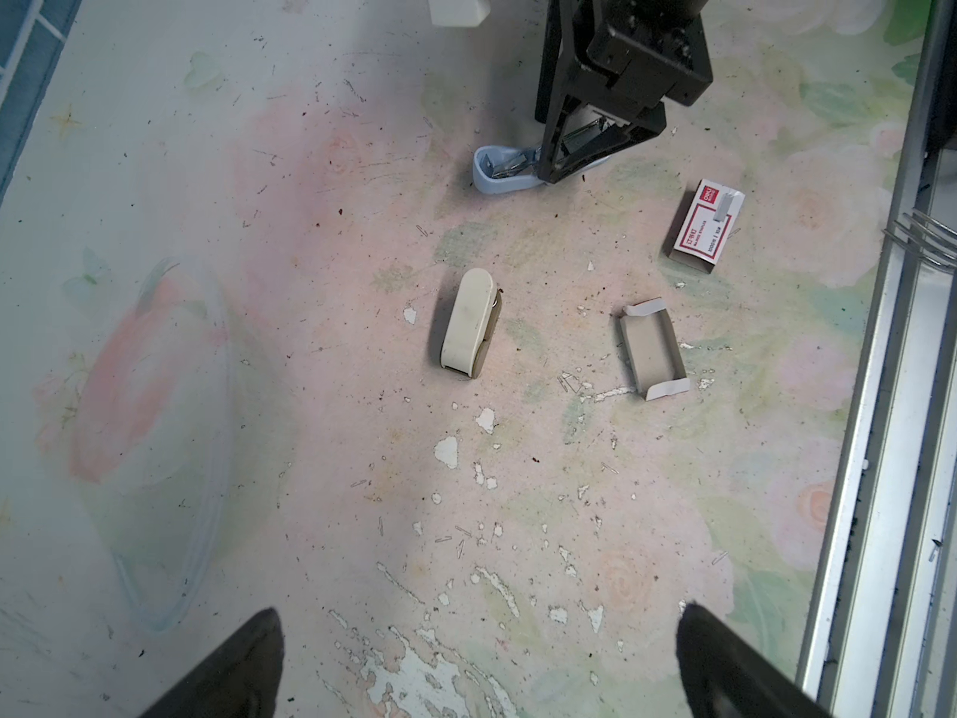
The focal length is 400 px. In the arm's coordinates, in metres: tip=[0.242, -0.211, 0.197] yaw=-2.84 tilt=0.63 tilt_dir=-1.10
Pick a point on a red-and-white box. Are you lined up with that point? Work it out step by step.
Red-and-white box: at (717, 203)
Where the gripper would land if it went straight down: (507, 514)
Gap right in the picture ~ 0.149 m
Gap up in the picture ~ 0.196 m
Picture right, in the arm's axes = (cos(yaw), sin(yaw)) = (cos(-2.84), sin(-2.84)) = (-0.955, -0.297)
Picture up, in the arm's axes = (-sin(yaw), cos(yaw)) = (0.297, -0.955)
Move = gap right * picture right + gap up * picture up = 0.149 * (-0.955, -0.297) + 0.196 * (0.297, -0.955) = (-0.084, -0.231) m
Target = tip + move = (0.242, -0.211) + (-0.084, -0.231) = (0.158, -0.442) m
Distance to move = sqrt((-0.084)**2 + (-0.231)**2) = 0.246 m
Lined up (within 0.02 m)? 0.246 >= 0.02, so no
